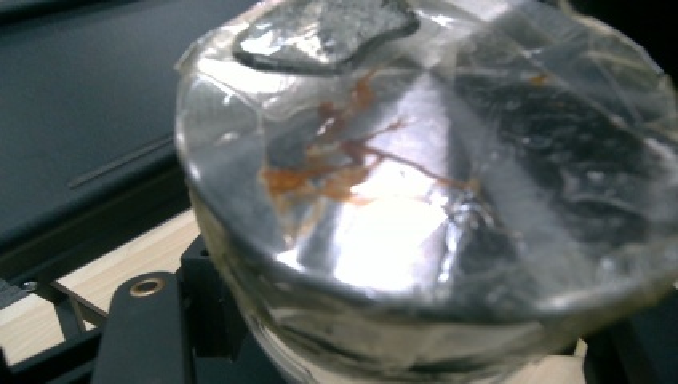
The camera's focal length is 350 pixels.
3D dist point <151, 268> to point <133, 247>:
4.0 centimeters
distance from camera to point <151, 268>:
40.5 centimeters
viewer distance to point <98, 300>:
37.8 centimeters
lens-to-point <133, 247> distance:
42.0 centimeters
